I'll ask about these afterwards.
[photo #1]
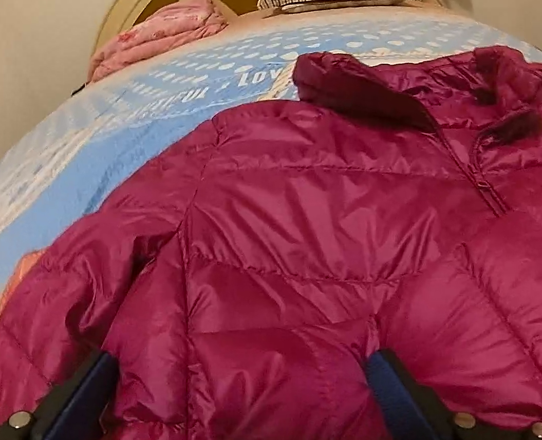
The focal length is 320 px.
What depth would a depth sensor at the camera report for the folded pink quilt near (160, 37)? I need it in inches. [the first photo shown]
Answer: 39.0 inches
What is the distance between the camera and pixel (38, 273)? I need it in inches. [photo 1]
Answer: 5.2 inches
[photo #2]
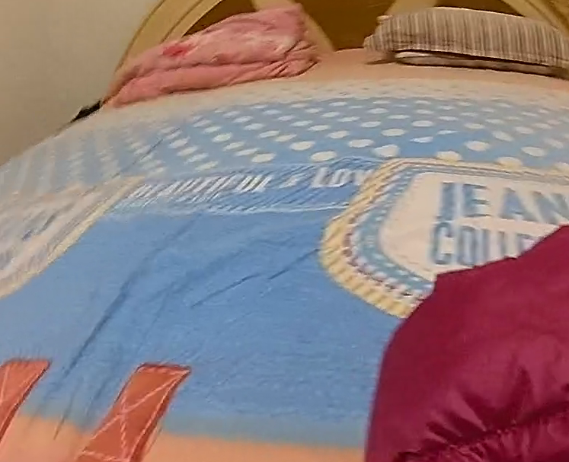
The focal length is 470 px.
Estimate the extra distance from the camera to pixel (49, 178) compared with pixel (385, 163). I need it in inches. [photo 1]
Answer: 7.3 inches
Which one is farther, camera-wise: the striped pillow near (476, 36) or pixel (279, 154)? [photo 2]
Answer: the striped pillow near (476, 36)
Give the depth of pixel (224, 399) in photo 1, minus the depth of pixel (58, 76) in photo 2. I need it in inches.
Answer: -70.6 inches
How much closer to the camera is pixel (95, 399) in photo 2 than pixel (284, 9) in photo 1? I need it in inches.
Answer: 30.5 inches
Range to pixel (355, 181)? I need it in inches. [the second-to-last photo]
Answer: 5.7 inches
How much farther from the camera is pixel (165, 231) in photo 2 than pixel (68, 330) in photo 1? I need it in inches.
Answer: 12.8 inches
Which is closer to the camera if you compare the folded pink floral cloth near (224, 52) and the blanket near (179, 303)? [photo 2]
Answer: the blanket
